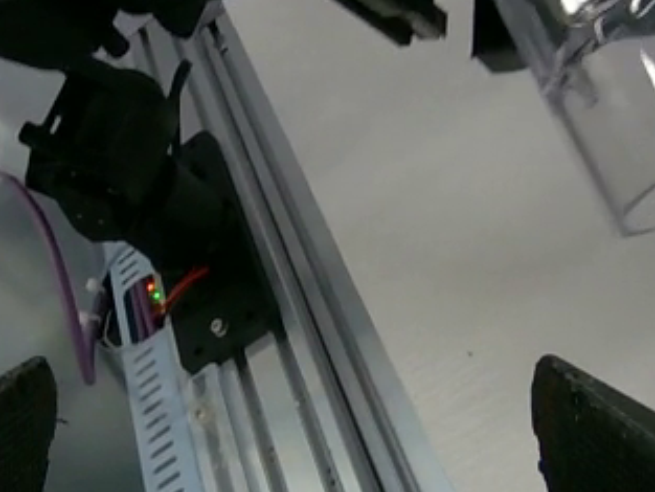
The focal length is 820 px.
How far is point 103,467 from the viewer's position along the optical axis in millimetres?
507

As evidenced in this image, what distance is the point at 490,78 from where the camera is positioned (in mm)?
498

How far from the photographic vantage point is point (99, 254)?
2.060 feet

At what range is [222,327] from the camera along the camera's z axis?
495 millimetres

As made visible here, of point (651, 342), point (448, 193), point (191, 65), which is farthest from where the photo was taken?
point (191, 65)

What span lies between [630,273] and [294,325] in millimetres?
190

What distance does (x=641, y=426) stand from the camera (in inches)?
4.26

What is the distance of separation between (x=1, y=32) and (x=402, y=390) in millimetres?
250

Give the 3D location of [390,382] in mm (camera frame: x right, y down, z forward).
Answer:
(32, 71, 425)

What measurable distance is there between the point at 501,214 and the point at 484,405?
0.108m

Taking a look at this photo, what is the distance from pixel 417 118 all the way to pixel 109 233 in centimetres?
20.1

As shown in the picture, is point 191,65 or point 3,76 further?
point 191,65

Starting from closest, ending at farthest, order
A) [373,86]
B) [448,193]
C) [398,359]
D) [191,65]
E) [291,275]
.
[398,359] → [448,193] → [291,275] → [373,86] → [191,65]

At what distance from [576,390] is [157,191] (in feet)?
1.291

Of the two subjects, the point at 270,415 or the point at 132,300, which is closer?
the point at 270,415

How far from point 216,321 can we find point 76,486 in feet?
0.464

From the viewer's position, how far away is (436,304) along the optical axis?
43.4cm

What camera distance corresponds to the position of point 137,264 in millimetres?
593

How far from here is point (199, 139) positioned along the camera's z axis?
0.619 m

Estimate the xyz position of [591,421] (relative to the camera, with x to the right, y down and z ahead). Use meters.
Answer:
(0.038, 0.026, 0.119)

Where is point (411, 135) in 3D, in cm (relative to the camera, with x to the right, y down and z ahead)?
(5.1, -6.8, 51.0)

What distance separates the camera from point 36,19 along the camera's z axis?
302 millimetres

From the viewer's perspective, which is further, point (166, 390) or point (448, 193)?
point (166, 390)
